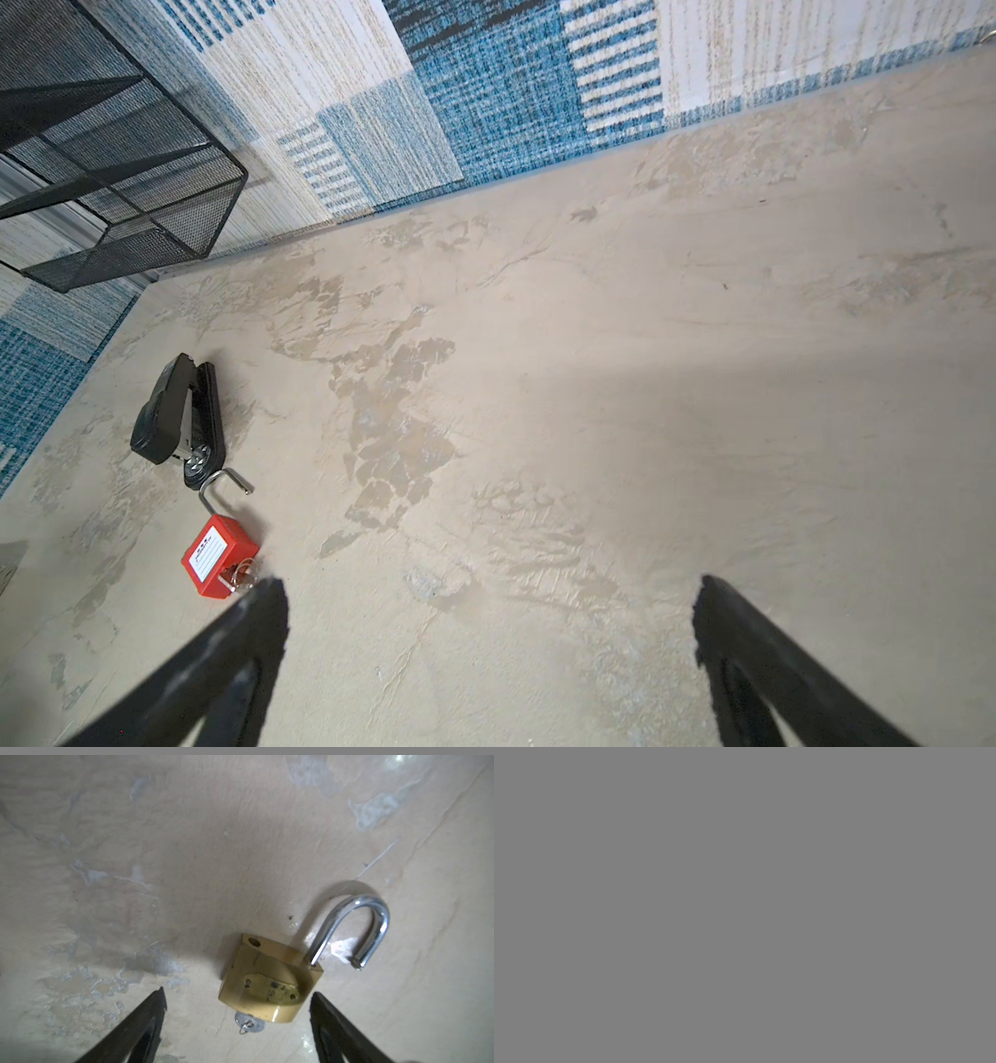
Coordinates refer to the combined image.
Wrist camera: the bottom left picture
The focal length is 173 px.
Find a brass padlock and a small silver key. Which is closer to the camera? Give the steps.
Brass padlock: pixel (269, 981), depth: about 8.8 cm
Small silver key: pixel (249, 1022), depth: about 12.4 cm
Compare the depths: 8.8 < 12.4
Closer: brass padlock
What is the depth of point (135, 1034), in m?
0.066
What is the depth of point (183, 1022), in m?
0.125
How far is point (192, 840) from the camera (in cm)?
8.4
